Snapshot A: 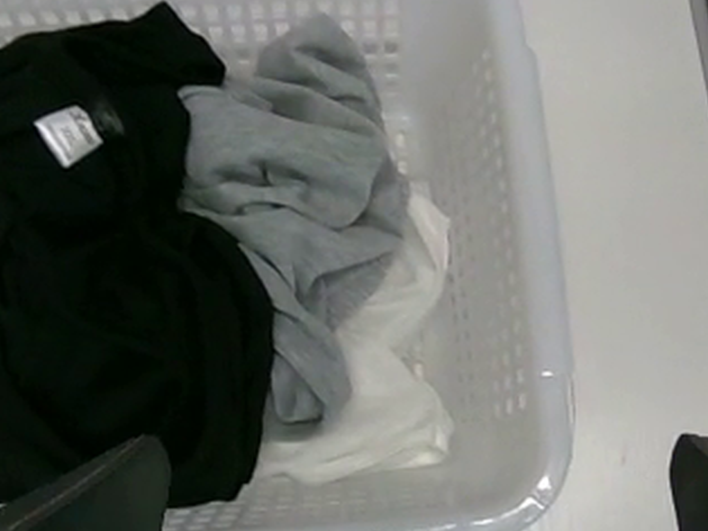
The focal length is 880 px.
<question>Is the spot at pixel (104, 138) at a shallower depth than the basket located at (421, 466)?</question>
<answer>Yes.</answer>
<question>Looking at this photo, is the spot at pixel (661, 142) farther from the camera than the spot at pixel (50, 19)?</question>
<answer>Yes.</answer>
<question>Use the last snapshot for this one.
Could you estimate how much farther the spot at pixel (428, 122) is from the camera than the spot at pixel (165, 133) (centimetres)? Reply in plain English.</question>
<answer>It's 7.1 cm farther away.</answer>
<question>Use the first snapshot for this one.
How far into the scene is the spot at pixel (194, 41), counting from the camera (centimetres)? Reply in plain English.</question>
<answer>41.4 cm, roughly.</answer>
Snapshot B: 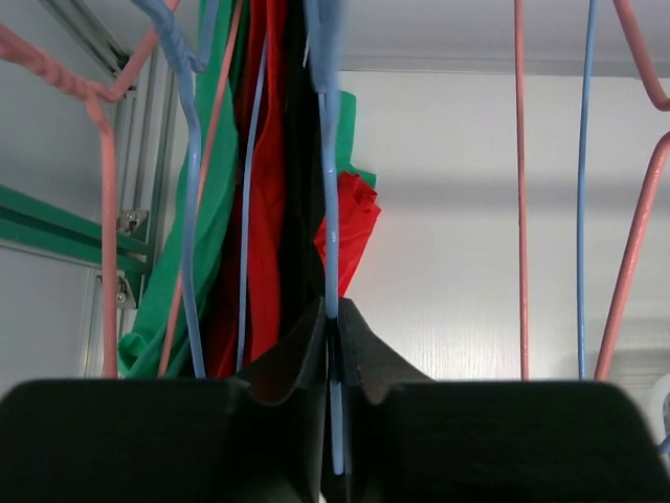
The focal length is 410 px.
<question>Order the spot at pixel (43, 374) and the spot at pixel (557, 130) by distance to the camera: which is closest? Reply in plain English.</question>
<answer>The spot at pixel (43, 374), it seems.</answer>
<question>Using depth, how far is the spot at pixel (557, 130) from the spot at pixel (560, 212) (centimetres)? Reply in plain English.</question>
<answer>Roughly 11.6 cm in a straight line.</answer>
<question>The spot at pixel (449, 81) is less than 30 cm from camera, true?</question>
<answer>No.</answer>
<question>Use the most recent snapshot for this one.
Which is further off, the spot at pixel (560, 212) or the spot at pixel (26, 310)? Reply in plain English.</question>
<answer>That would be the spot at pixel (560, 212).</answer>
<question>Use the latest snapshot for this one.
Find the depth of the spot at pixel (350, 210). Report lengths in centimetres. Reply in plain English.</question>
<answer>The depth is 49.5 cm.</answer>
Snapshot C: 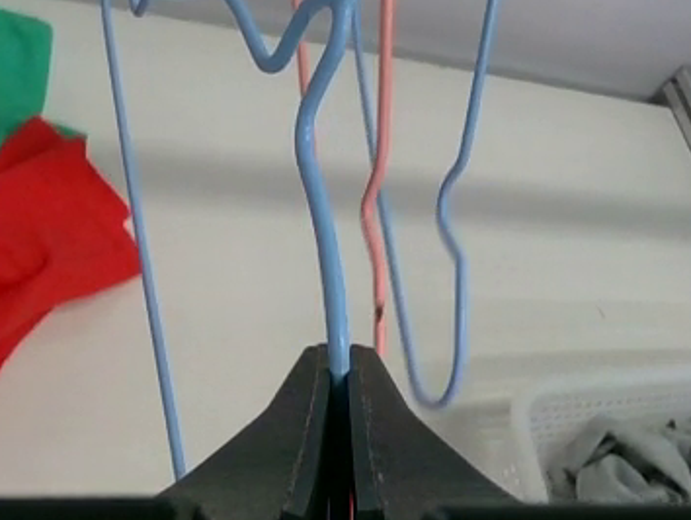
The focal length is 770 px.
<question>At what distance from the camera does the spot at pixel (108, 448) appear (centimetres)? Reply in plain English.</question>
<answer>The depth is 50.5 cm.</answer>
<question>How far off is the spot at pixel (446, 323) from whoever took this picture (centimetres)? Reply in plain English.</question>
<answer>Estimated at 66.5 cm.</answer>
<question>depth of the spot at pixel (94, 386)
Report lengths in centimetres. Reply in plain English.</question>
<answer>I'd say 52.1 cm.</answer>
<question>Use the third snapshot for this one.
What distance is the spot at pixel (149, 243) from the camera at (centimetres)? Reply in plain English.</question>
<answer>59.0 cm or so.</answer>
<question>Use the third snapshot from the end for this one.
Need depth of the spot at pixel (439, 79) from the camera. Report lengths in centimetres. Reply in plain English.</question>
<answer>Roughly 44.0 cm from the viewpoint.</answer>
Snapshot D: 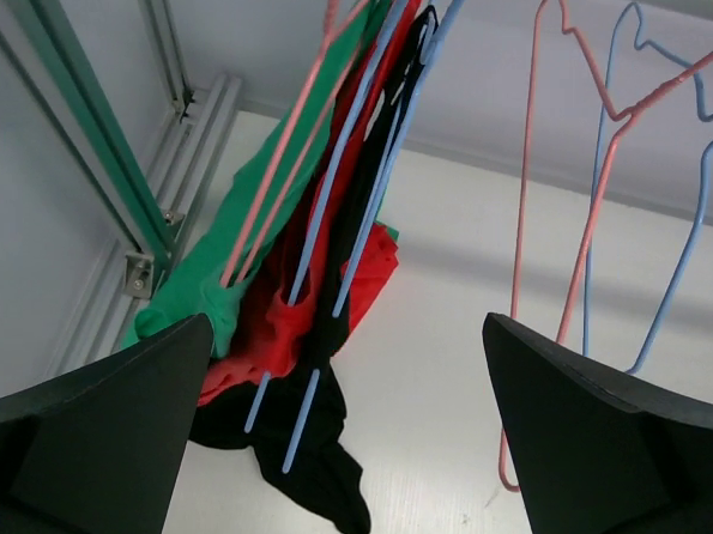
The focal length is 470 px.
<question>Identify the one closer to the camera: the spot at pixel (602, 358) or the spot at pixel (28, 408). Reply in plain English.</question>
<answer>The spot at pixel (28, 408) is nearer.</answer>
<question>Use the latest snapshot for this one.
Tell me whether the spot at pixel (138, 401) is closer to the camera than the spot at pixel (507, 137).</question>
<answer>Yes.</answer>
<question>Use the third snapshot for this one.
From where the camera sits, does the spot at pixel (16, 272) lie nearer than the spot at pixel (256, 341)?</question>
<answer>Yes.</answer>
